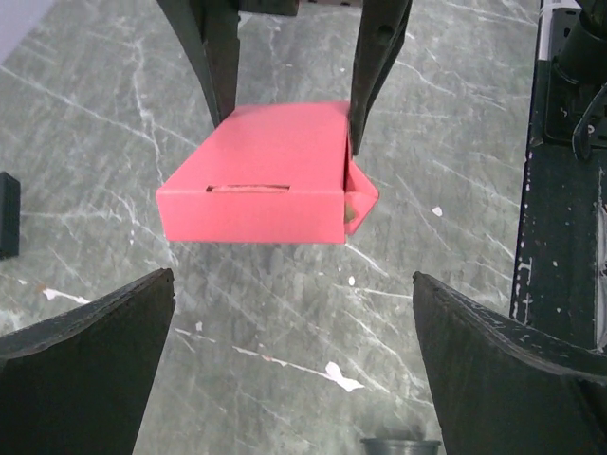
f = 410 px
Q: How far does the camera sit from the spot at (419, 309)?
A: The camera is 0.138 m from the spot at (419, 309).
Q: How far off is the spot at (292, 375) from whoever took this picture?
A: Estimated at 0.337 m.
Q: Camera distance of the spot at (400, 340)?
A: Looks like 0.338 m.
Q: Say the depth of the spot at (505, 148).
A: Approximately 0.409 m.
